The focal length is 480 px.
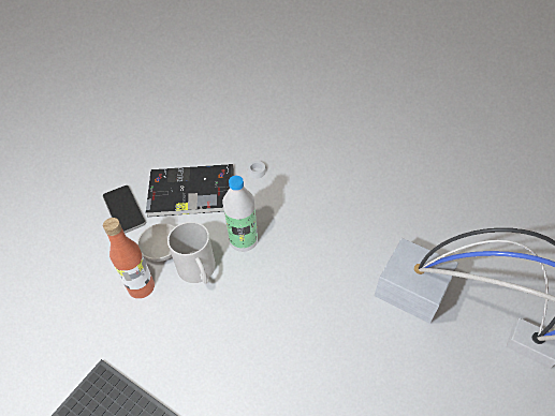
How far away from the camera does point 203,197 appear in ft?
3.938

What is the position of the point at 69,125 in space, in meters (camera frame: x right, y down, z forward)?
(-0.618, -0.243, 1.413)

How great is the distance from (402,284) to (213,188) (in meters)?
0.531

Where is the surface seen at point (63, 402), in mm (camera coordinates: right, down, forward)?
(-403, 368, 886)

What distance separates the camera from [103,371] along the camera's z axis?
92.0cm

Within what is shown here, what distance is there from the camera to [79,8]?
6.079ft

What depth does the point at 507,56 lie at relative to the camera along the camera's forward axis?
1.587m

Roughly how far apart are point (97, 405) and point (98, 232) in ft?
1.414

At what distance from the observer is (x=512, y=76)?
151.7 cm

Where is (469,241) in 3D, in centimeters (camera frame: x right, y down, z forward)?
(44.8, 7.9, 112.1)

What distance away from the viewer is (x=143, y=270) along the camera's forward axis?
98.5 cm

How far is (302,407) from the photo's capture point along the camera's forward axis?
34.91 inches

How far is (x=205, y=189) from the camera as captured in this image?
3.998 ft

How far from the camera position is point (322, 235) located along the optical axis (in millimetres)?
1140

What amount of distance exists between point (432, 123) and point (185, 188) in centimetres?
72.5

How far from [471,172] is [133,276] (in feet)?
2.905

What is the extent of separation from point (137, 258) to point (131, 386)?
0.804ft
